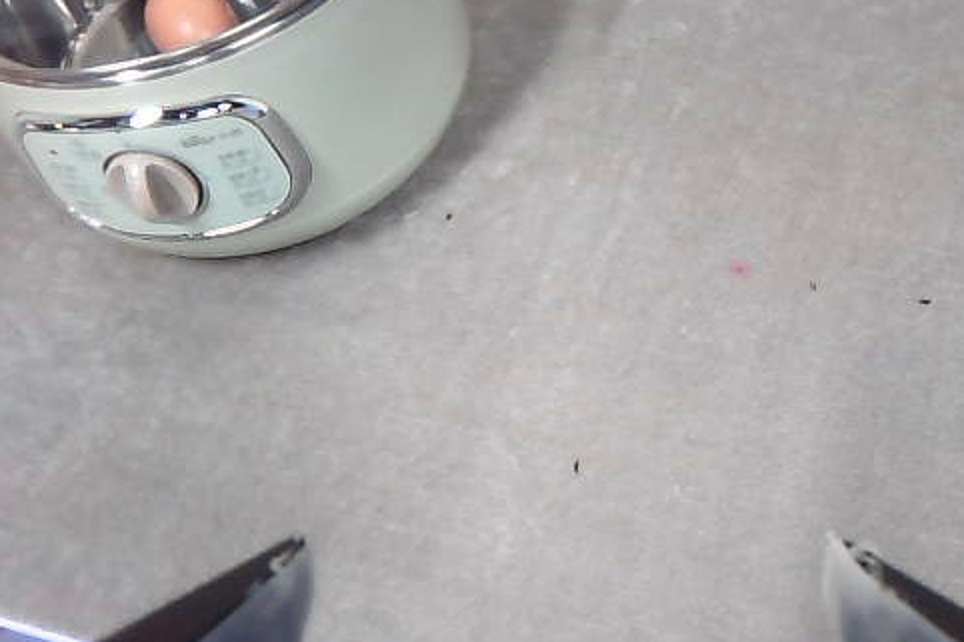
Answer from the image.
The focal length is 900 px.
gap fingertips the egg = 0.431 m
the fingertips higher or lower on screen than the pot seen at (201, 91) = lower
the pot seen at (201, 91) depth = 0.367 m
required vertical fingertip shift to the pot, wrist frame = 0.052 m up
